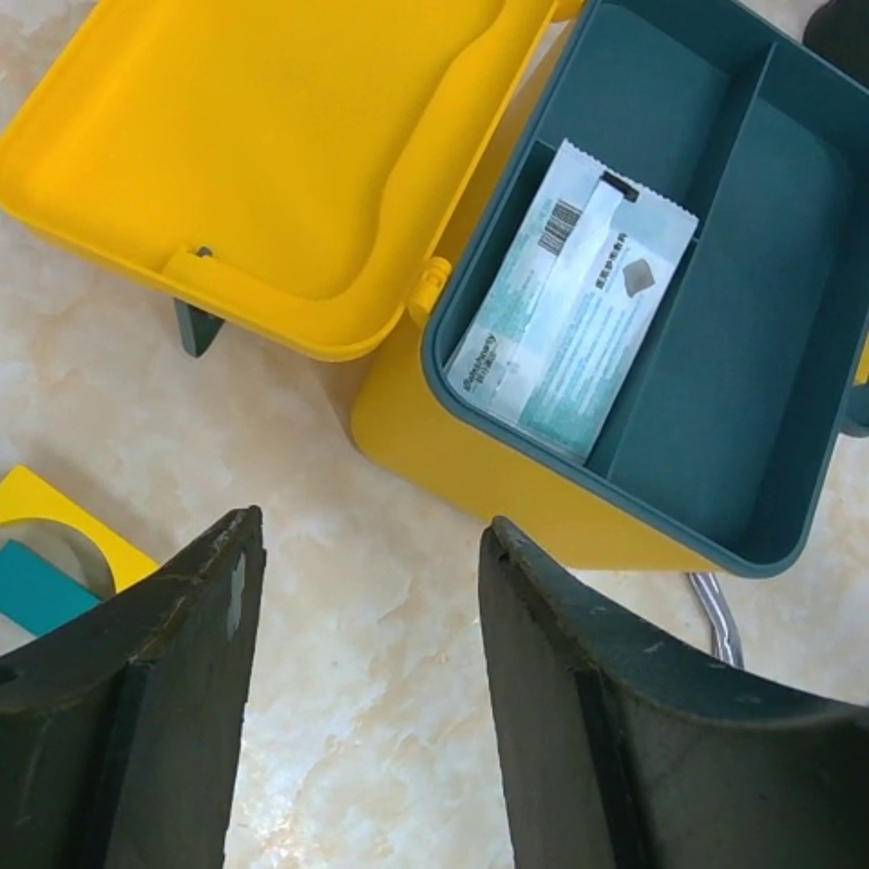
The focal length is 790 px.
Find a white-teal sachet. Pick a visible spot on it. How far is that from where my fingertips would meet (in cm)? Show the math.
Where the fingertips would meet: pixel (364, 536), depth ≈ 14.9 cm
White-teal sachet: pixel (576, 299), depth ≈ 28.0 cm
Ahead = object depth - fingertip depth = 28.0 - 14.9 = 13.1 cm
Right of the fingertips ≈ 7.6 cm
Down from the fingertips ≈ -6.8 cm
Total distance = √(ahead² + right² + down²) = √(13.1² + 7.6² + (-6.8)²) = 16.6 cm
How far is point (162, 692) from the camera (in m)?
0.079
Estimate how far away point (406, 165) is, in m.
0.292
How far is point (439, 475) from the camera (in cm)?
33.4
